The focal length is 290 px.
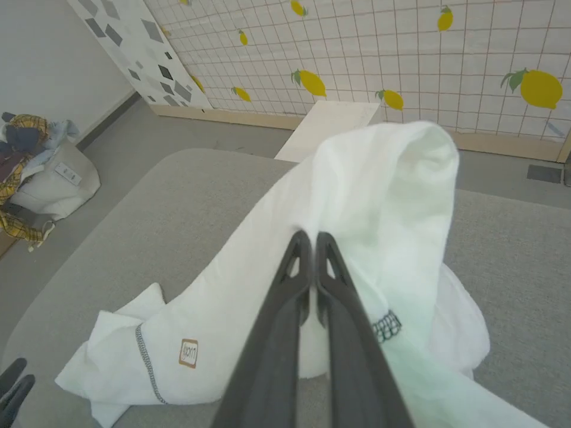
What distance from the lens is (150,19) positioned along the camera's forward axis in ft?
3.51

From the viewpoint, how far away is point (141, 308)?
0.38m

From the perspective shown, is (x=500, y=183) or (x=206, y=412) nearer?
(x=206, y=412)

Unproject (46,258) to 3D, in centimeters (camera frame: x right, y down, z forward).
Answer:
(-100.5, 18.9, 125.4)

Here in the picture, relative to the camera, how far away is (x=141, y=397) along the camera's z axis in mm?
296

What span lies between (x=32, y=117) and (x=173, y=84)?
0.58m

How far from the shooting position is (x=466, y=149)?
796 mm

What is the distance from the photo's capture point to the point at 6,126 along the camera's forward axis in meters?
1.16

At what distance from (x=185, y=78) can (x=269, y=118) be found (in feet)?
1.34

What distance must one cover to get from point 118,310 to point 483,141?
89.6 cm

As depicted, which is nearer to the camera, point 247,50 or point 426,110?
point 426,110

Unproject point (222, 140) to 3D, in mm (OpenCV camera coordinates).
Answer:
(-280, -327, 1312)

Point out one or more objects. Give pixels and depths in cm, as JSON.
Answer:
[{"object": "lemon-print screen", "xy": [427, 53], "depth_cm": 65.8}]

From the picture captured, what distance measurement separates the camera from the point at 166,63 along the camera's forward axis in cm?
123.3

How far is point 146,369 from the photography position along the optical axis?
0.957 ft

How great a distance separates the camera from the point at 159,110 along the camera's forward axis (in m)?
1.65

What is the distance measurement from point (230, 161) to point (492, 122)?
659 millimetres

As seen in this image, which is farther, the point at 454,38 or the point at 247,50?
the point at 247,50
